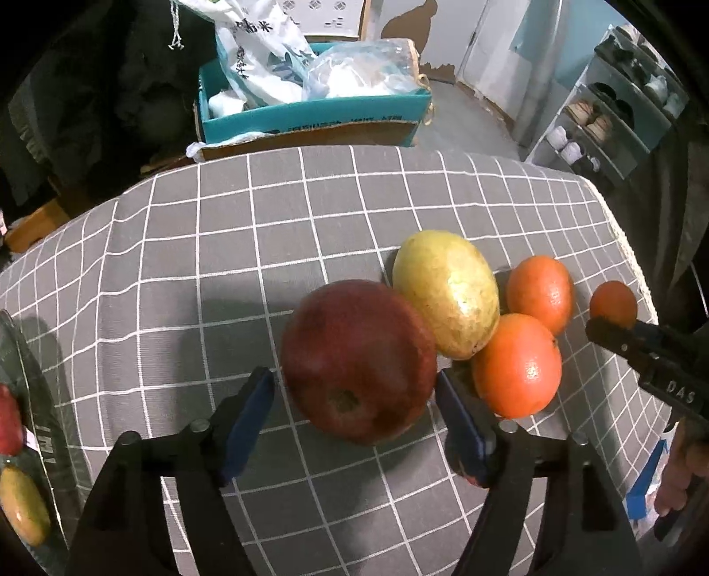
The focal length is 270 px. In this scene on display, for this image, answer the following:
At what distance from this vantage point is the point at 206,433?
0.215 feet

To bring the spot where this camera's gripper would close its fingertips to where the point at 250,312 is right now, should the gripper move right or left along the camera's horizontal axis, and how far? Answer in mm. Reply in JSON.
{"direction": "left", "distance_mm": 61}

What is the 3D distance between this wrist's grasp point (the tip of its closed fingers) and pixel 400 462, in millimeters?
69

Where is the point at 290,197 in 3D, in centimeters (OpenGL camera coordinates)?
(-4.5, 7.4, -18.5)

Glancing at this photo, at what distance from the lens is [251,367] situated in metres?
0.141

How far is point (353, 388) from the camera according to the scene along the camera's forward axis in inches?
3.31

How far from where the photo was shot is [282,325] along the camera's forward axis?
0.156 m

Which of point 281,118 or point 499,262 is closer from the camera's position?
point 499,262

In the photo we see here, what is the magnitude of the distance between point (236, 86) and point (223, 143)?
0.124 m

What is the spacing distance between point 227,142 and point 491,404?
1.257 feet

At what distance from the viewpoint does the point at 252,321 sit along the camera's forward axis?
0.152 meters

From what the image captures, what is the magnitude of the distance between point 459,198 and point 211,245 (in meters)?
0.203

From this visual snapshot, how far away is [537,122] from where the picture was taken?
35.35 inches

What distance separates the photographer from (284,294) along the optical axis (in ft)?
0.536

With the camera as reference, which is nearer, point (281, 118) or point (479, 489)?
point (479, 489)

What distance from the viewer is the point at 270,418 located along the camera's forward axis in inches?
5.23

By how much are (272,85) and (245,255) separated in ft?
1.043

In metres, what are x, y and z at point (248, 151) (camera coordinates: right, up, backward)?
(-0.140, 0.199, -0.310)

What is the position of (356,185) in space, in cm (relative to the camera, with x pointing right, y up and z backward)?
(0.3, 8.7, -19.7)

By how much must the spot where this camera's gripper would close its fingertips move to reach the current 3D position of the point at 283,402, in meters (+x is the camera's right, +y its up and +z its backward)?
(-0.038, -0.022, -0.008)

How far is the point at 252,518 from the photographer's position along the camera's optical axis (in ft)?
0.338

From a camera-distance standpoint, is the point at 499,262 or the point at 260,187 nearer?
the point at 260,187

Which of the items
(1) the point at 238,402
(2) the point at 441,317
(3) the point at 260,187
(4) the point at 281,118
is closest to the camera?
(1) the point at 238,402

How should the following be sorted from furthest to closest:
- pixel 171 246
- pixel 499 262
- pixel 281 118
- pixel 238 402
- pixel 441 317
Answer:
pixel 281 118 → pixel 499 262 → pixel 171 246 → pixel 441 317 → pixel 238 402

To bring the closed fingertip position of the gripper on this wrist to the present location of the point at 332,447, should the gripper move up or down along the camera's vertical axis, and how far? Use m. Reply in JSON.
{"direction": "down", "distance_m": 0.048}

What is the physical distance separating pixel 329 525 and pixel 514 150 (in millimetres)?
1478

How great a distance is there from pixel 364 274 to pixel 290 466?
128 millimetres
